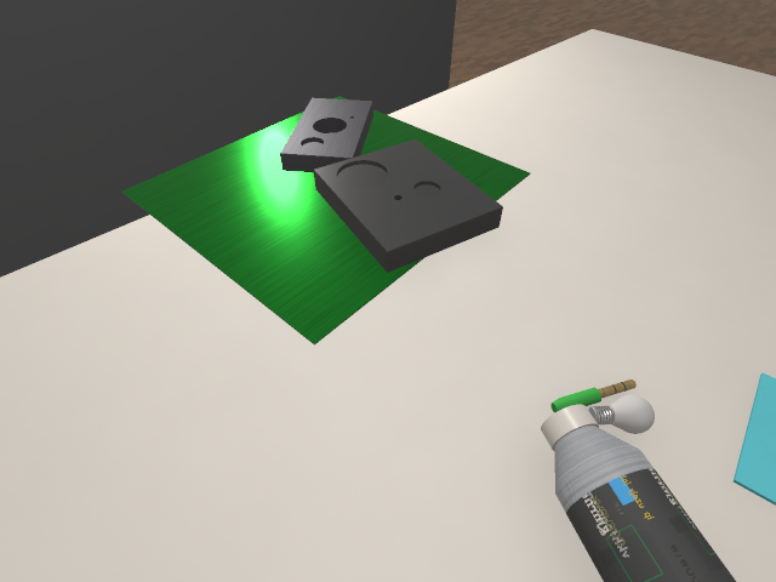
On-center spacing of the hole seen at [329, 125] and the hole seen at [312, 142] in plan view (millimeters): 45
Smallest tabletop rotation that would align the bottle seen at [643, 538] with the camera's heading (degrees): 17
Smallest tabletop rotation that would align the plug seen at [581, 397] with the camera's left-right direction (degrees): 17
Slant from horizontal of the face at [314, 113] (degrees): 0
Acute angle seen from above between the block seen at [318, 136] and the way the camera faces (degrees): 8
